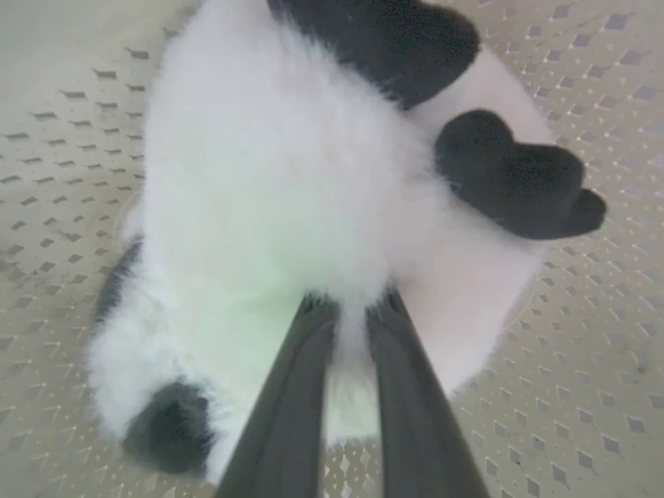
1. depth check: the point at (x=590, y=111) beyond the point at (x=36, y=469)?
Nope
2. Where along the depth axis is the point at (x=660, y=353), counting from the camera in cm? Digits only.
12.5
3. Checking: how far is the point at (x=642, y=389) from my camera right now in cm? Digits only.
12.8
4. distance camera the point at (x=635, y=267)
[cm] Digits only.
13.5
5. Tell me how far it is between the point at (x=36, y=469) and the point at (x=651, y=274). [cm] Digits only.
27.8
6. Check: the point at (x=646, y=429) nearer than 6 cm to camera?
Nope
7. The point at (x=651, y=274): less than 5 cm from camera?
Nope
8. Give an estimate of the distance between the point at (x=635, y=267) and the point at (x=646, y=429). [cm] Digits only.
6.7
